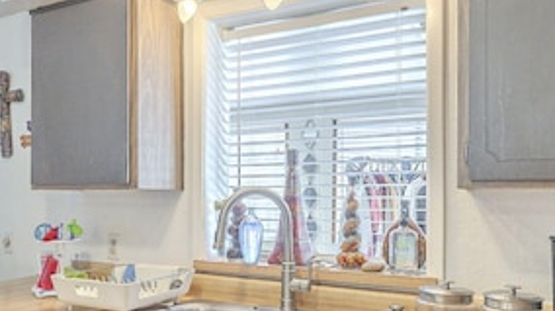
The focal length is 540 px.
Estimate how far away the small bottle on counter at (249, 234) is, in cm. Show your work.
Edges: (251, 213), (249, 264)
Physical size ≈ 20.1 cm
Apparent size = √((251 − 249)² + (264 − 213)²) = 51 px
Distance from the camera = focal length × physical size / apparent size = 540 × 20.1 / 51 = 212.8 cm
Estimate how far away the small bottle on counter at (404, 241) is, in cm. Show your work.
Edges: (403, 216), (403, 272)
Physical size ≈ 18.7 cm
Apparent size = 272 − 216 = 56 px
Distance from the camera = focal length × physical size / apparent size = 540 × 18.7 / 56 = 180.3 cm
